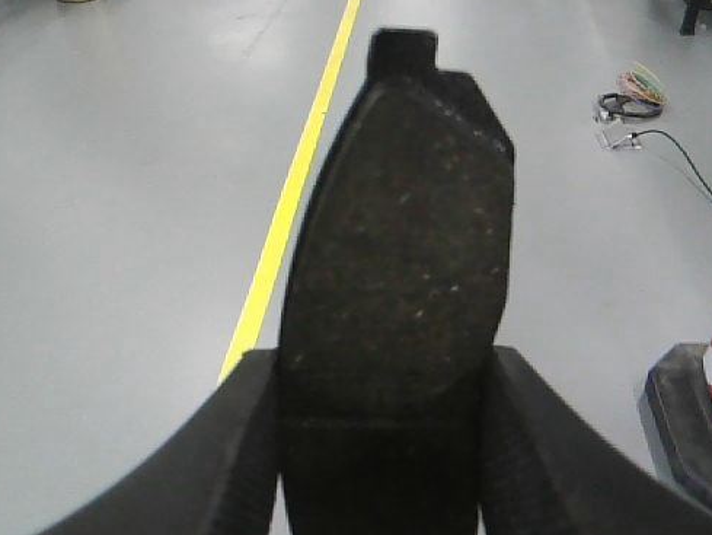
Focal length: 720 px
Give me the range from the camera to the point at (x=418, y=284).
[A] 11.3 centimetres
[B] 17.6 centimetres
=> [A] 11.3 centimetres
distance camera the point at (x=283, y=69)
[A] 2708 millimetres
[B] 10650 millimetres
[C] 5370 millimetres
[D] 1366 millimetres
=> [A] 2708 millimetres
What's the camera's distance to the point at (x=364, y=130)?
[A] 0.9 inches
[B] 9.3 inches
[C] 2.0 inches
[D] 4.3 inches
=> [D] 4.3 inches
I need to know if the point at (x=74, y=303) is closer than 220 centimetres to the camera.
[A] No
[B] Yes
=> [B] Yes
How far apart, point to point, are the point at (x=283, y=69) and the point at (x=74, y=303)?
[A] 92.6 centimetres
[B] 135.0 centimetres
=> [B] 135.0 centimetres
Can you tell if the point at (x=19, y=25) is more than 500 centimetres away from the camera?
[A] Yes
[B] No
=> [B] No
